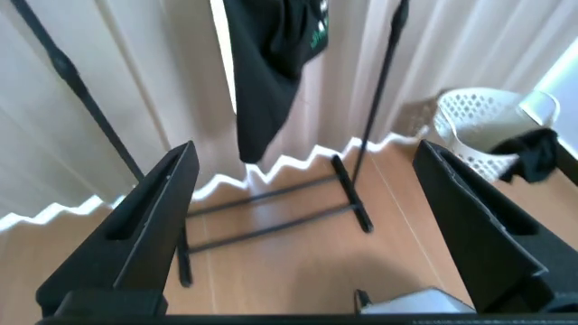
So how far away from us is the spot at (312, 20) in this picture?
Approx. 56.2 cm
So how far away from us is the spot at (137, 121) in this picture?
Approx. 101.3 cm
So how far away from us is the spot at (305, 291) in this picture?
Approx. 110.4 cm
So how far away from us is the spot at (405, 246) in this picture?
Approx. 119.6 cm
So how far away from us is the spot at (340, 99) in this picture?
Approx. 118.9 cm
So how far away from us is the spot at (212, 226) in this picture?
Approx. 127.8 cm
